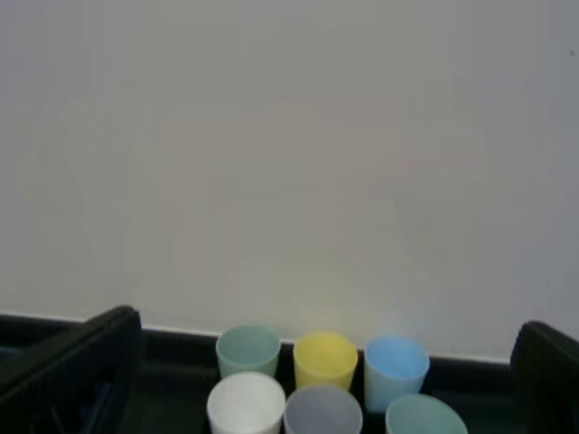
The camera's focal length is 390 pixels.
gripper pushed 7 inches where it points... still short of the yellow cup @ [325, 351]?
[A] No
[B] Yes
B
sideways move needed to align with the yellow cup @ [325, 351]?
Right by 0.1 inches.
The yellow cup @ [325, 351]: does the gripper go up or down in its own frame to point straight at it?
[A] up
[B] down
B
